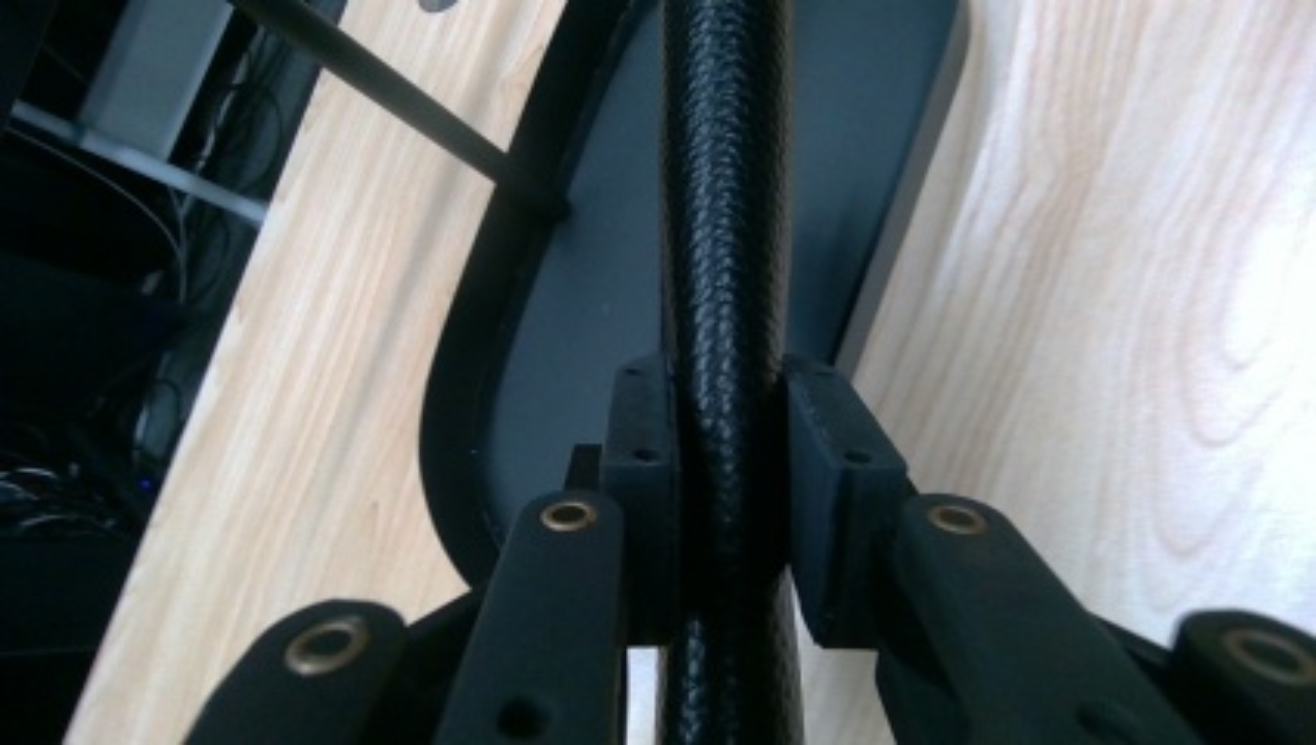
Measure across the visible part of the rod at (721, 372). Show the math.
Physical size ≈ 1.7 cm
Opposite edges: (669, 372), (781, 372)
Size in the image = 781 − 669 = 112 px
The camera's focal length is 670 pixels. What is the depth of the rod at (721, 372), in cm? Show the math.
Depth = focal length × physical size ÷ size in the image = 670 × 1.7 ÷ 112 = 10.2 cm
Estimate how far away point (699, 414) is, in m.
0.097
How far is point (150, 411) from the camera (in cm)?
149.0
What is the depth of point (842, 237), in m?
0.229
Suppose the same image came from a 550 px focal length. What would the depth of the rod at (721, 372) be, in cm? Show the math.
Depth = focal length × physical size ÷ size in the image = 550 × 1.7 ÷ 112 = 8.3 cm
